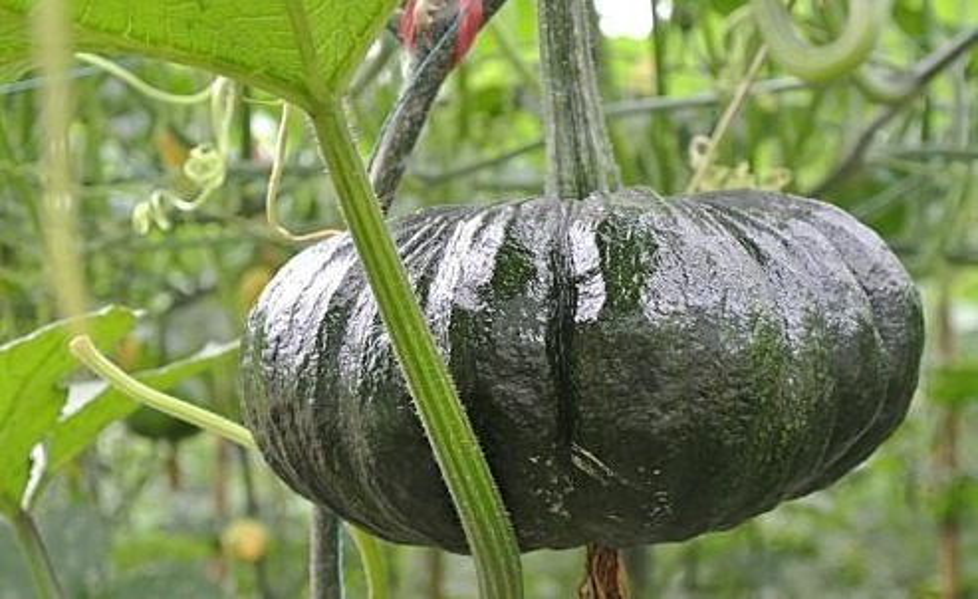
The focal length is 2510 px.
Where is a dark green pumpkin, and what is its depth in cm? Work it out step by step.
Position in the image: (594, 363)
Edge pixels: (248, 393), (921, 340)
Apparent size = sqrt((921 - 248)^2 + (393 - 340)^2) = 675 px
Real size: about 19.5 cm
Distance = focal length * real size / apparent size = 2510 * 19.5 / 675 = 72.5 cm
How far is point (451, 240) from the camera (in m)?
0.748
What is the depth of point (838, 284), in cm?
75.0
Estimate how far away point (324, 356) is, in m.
0.743
